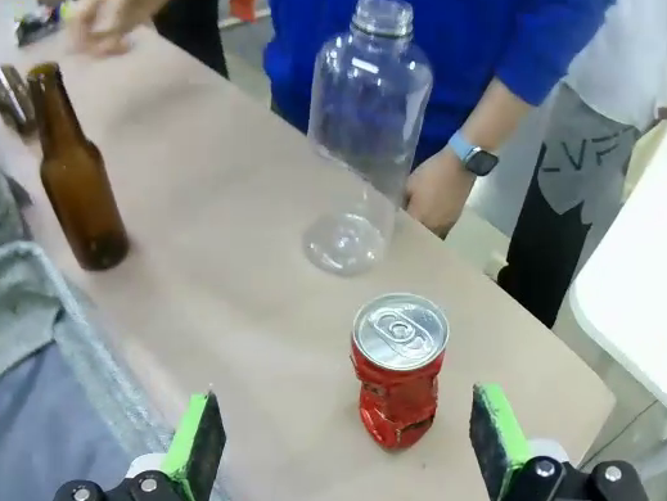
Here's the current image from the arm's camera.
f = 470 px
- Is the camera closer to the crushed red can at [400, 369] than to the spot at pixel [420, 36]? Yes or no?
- yes
